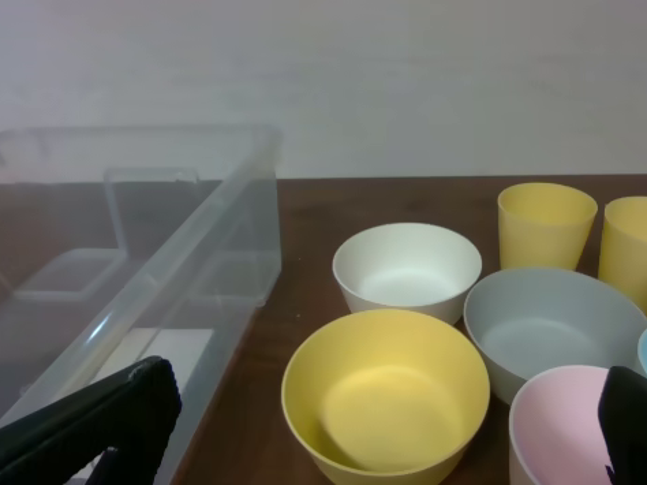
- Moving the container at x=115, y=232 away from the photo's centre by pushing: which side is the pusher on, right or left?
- right
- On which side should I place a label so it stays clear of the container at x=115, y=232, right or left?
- right
